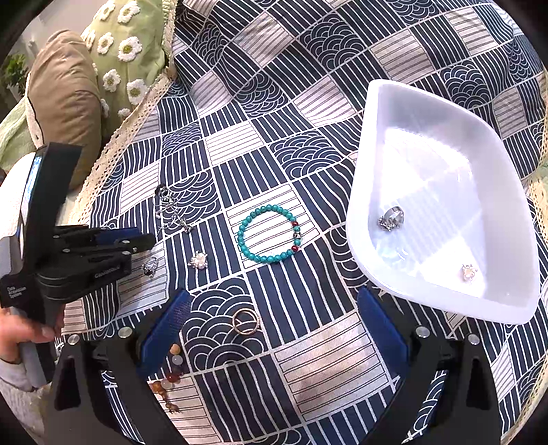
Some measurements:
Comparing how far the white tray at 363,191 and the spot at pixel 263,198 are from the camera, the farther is the spot at pixel 263,198.
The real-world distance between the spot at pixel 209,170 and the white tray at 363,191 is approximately 19.0 centimeters.
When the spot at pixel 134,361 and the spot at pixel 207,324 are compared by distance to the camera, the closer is the spot at pixel 134,361.
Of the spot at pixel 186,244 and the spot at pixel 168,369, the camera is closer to the spot at pixel 168,369.
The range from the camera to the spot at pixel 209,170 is 25.1 centimeters.
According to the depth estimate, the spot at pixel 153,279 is 18.5 centimeters from the camera.
